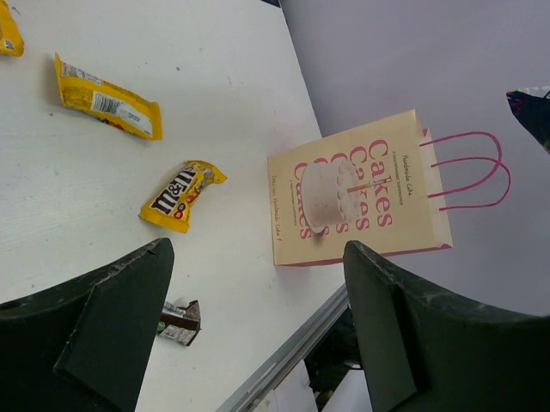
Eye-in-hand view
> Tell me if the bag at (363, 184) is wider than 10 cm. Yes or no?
Yes
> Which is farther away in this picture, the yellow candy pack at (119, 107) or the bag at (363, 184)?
Of the pair the yellow candy pack at (119, 107) and the bag at (363, 184), the one farther out is the bag.
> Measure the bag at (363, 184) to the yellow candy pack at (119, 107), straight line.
The segment joining the bag at (363, 184) and the yellow candy pack at (119, 107) has a length of 35.8 cm.
